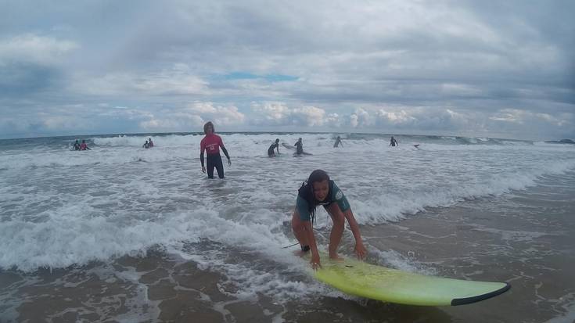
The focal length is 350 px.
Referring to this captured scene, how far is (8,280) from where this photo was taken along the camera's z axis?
4.24 meters

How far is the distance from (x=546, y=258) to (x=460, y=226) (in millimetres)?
1640

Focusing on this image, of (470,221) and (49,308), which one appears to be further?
(470,221)

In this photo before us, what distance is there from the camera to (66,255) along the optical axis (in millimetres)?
4852

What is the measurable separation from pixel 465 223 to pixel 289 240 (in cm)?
353

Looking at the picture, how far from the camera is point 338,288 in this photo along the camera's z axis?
3676 mm

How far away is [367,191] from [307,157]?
11.0m

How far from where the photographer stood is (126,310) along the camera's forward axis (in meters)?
3.57

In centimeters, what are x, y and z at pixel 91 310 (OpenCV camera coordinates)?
(-203, 154, 359)

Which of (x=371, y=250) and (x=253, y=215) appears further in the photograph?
(x=253, y=215)

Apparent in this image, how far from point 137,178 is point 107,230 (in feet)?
20.8

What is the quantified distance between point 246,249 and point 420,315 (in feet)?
8.69

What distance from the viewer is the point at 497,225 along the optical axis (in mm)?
6445

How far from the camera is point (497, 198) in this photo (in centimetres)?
895

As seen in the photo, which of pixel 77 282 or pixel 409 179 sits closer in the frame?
pixel 77 282

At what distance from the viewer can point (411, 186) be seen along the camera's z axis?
31.8 feet

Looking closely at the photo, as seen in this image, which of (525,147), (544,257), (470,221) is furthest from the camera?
(525,147)

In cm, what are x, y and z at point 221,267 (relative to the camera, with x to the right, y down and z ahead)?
(-86, 138, 453)

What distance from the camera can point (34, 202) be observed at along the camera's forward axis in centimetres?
798

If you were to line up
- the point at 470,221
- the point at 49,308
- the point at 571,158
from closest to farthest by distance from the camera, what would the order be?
the point at 49,308 < the point at 470,221 < the point at 571,158

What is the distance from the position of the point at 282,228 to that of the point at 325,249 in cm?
133

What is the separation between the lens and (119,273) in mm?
4445

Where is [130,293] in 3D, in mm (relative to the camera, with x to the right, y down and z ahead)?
(-1770, 1488, 3908)
